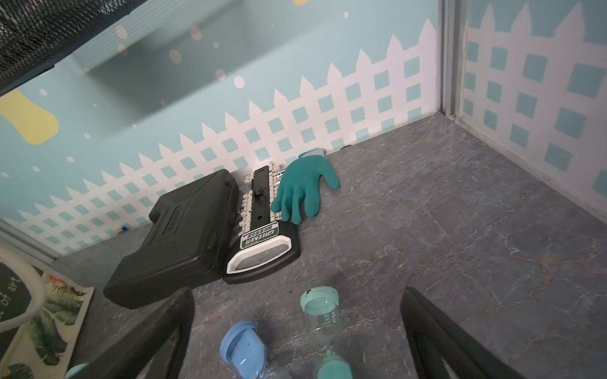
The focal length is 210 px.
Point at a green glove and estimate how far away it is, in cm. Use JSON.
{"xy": [298, 187], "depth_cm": 40.2}
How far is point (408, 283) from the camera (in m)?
0.238
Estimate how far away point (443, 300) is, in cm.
21.5
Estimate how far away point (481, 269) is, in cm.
22.1
